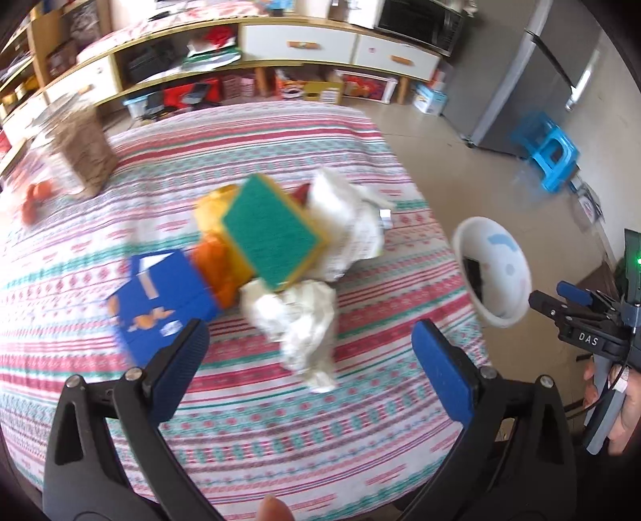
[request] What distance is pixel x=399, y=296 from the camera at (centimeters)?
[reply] 24.1
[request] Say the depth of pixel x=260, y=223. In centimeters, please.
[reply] 19.5
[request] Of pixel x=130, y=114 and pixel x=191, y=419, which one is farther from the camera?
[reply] pixel x=130, y=114
